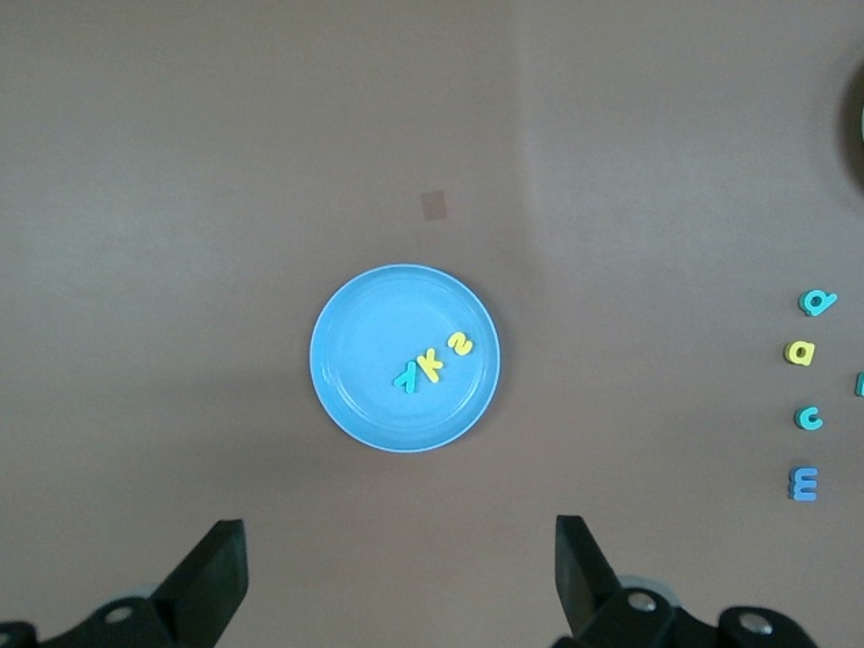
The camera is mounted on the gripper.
[INFO] Image-frame vertical shift to point the fingers at the blue plate @ x=394, y=313: Up.
[INFO] the blue plate @ x=394, y=313 left-right relation to gripper: Left.
[INFO] the blue plate @ x=394, y=313 forward separation from the jaw tips along the tool axis: 398 mm.
